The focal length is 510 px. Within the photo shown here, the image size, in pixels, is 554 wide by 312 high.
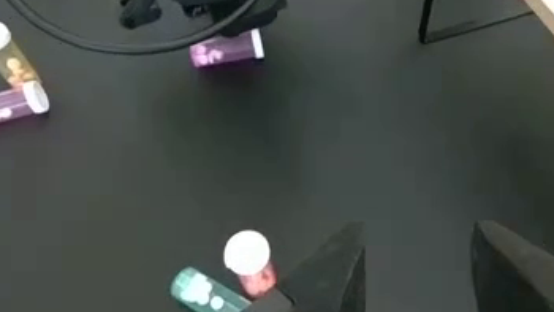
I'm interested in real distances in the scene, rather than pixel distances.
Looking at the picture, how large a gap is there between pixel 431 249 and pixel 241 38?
25.3 cm

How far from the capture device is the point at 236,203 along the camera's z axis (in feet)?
1.336

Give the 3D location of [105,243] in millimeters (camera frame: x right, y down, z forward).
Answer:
(-123, 64, 402)

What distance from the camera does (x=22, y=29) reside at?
21.09 inches

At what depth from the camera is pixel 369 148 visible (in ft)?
1.381

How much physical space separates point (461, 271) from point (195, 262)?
0.193m

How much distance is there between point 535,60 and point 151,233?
37.2 cm

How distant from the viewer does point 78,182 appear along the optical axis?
433 millimetres

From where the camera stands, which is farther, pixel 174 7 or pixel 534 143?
pixel 174 7

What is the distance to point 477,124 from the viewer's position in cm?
42.3

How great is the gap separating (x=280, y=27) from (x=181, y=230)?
22.4 cm

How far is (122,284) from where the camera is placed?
1.255 ft

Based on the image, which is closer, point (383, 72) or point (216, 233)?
point (216, 233)

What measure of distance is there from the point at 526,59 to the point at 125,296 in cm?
39.7

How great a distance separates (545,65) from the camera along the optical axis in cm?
45.0

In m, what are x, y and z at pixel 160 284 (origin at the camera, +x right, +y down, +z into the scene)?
(-0.079, 0.090, 0.379)

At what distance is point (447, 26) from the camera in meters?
0.488

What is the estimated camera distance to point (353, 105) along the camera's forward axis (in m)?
0.447

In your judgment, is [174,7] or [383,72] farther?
[174,7]

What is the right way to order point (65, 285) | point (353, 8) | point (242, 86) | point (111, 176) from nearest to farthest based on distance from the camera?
1. point (65, 285)
2. point (111, 176)
3. point (242, 86)
4. point (353, 8)

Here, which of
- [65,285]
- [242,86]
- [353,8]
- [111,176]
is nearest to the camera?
[65,285]

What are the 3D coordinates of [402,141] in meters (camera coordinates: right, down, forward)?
(0.106, -0.012, 0.421)

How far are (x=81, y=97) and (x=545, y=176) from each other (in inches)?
15.85
